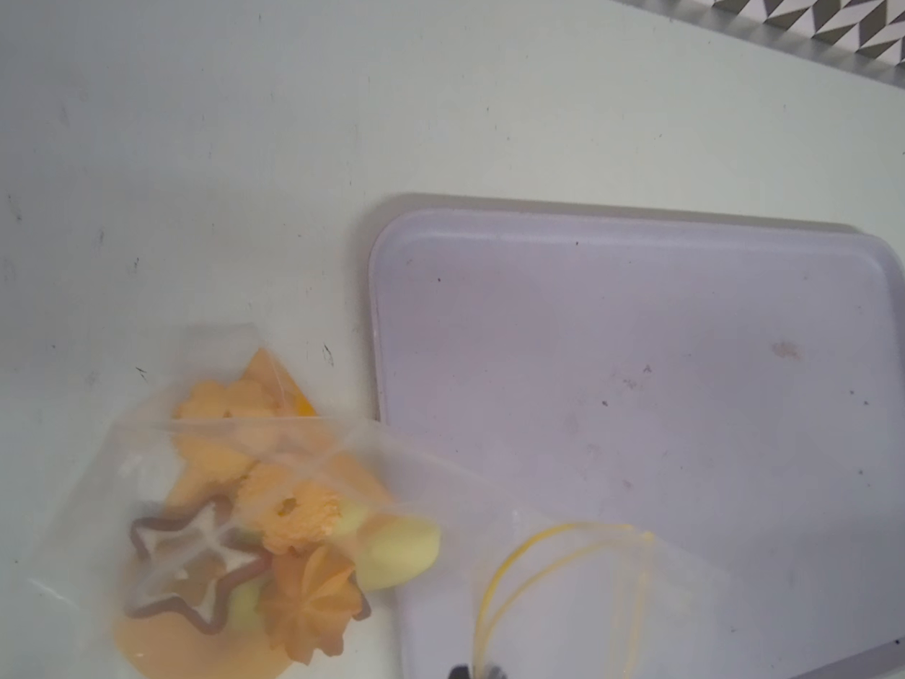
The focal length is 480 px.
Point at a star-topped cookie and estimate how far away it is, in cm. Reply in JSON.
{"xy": [195, 561], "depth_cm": 19.5}
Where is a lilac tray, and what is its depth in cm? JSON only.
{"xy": [676, 374], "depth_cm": 29.9}
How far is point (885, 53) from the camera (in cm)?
39.3
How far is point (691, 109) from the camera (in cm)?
33.4
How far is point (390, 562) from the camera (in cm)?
21.1
